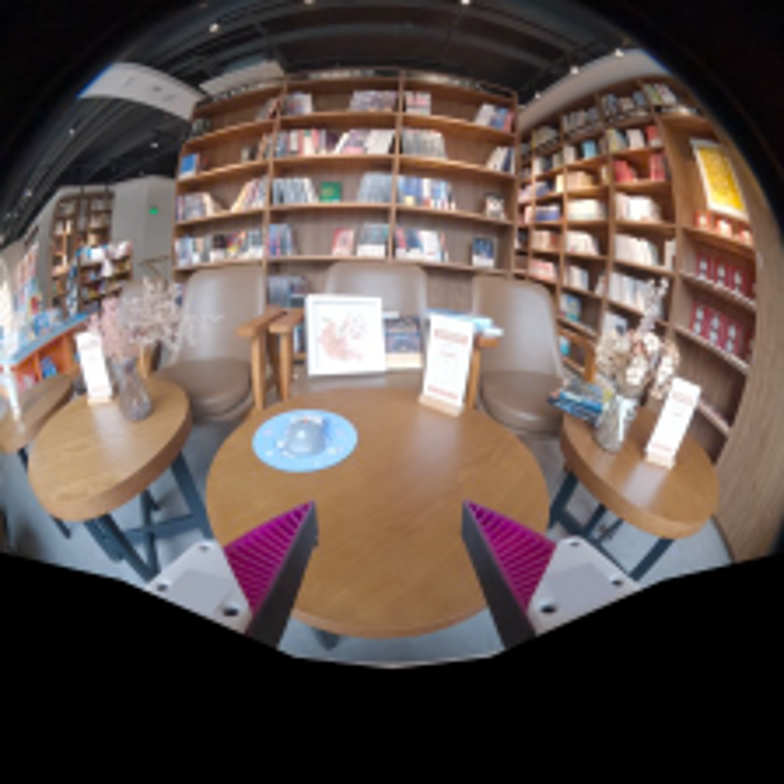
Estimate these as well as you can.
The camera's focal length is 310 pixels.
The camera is 13.6 inches above the table.
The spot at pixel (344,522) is 0.0 inches above the table.
